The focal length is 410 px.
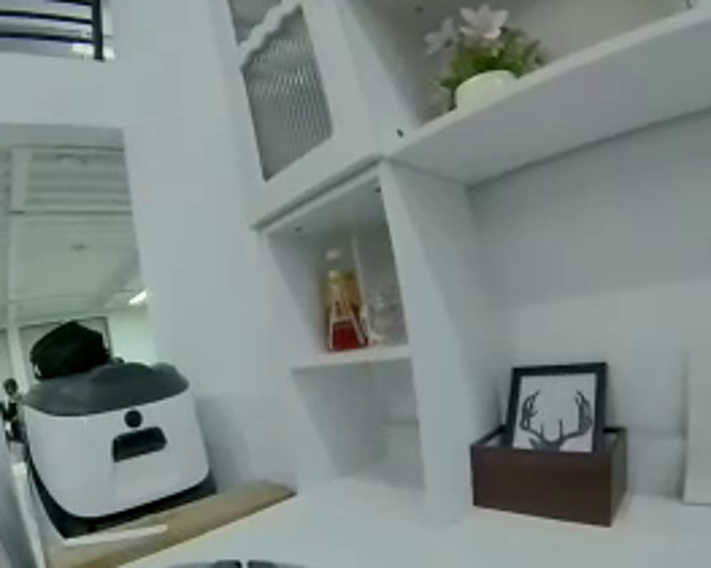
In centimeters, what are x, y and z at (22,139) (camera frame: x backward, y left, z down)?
(-166.5, 164.1, -84.2)

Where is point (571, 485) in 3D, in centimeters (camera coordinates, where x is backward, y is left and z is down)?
(-48.2, -29.3, 24.4)

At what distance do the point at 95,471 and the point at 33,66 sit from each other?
211.5 centimetres

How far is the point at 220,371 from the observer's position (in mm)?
1327

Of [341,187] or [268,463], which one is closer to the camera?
[341,187]

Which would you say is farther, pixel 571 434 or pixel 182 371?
pixel 182 371

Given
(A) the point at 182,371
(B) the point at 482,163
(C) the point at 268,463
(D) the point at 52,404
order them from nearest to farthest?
(B) the point at 482,163, (D) the point at 52,404, (C) the point at 268,463, (A) the point at 182,371

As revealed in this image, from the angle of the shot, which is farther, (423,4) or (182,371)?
(182,371)

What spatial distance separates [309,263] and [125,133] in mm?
1795

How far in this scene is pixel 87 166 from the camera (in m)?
2.471

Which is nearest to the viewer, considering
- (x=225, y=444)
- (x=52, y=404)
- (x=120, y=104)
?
(x=52, y=404)

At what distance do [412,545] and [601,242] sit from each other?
1.678 feet

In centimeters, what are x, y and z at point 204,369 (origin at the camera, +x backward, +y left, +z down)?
(-142.3, 55.9, 31.0)

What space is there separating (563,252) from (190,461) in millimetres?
1101

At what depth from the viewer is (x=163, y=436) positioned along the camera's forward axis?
1.035 m

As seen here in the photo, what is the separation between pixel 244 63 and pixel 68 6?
2.511 metres

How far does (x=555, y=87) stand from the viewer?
1.422 ft

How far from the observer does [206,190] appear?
1.347m

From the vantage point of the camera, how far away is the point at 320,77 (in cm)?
61.0

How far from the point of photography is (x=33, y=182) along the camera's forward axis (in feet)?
7.580

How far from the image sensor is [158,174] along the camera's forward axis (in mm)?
1662

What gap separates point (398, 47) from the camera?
2.197 feet

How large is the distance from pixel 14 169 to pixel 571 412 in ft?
9.859
